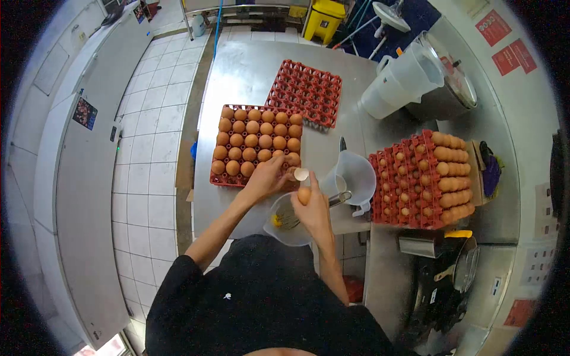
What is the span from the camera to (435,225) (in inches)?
14.59

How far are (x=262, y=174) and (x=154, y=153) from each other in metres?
1.410

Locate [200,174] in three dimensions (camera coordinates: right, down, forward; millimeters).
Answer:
(-302, -9, 601)

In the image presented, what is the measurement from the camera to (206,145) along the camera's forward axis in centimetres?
62.4

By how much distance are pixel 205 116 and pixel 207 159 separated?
0.176 metres

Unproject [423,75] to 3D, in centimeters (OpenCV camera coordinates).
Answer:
(54.0, -39.8, 47.9)

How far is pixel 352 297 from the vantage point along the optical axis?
909 millimetres

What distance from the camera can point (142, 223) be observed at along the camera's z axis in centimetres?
120.8

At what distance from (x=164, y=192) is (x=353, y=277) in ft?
5.702

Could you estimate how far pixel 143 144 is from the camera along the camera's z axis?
129.9cm

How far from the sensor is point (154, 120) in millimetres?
1346

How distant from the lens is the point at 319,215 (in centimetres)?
37.9

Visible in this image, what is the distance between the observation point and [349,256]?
1.419m

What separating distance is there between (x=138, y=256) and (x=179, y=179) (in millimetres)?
892

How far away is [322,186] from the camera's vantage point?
675 millimetres

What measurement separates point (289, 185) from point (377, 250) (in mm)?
496

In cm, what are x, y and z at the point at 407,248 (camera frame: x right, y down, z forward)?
(51.2, 30.2, 60.4)

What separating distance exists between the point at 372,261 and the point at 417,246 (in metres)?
0.207
